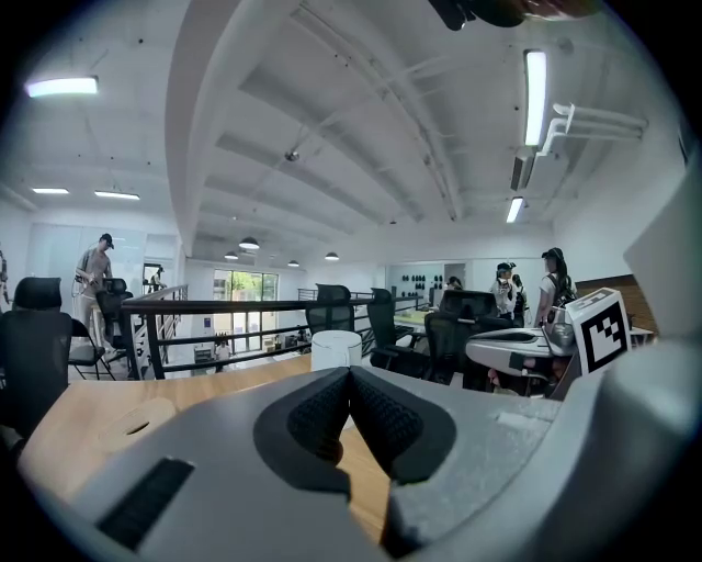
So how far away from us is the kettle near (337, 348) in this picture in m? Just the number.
0.37
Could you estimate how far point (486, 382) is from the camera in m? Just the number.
0.81
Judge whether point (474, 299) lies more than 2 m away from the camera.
Nope.
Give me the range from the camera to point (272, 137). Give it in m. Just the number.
2.18
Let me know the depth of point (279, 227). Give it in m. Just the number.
5.31
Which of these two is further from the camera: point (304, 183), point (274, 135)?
point (304, 183)
